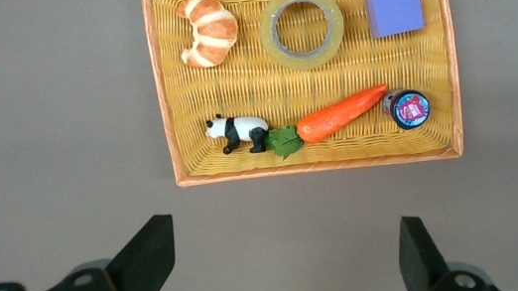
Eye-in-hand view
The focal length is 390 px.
> If a sideways scanning beam hits the tape after the croissant, is it travelling toward the left or right?
right
> Wedging a spacer between the croissant and the tape, should it be placed just right or left of the tape in the image?
left
